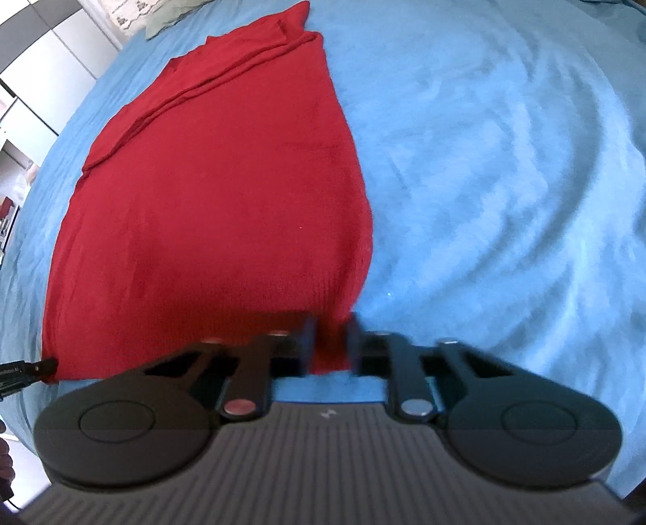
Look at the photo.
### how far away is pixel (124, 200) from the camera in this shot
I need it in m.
0.281

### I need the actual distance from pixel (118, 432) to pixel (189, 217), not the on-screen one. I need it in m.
0.189

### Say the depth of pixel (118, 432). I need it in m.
0.042

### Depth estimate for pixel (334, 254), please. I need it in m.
0.161

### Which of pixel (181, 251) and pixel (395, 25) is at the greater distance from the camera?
pixel (395, 25)

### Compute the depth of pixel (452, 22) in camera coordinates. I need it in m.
0.232

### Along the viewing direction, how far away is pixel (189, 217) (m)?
0.207

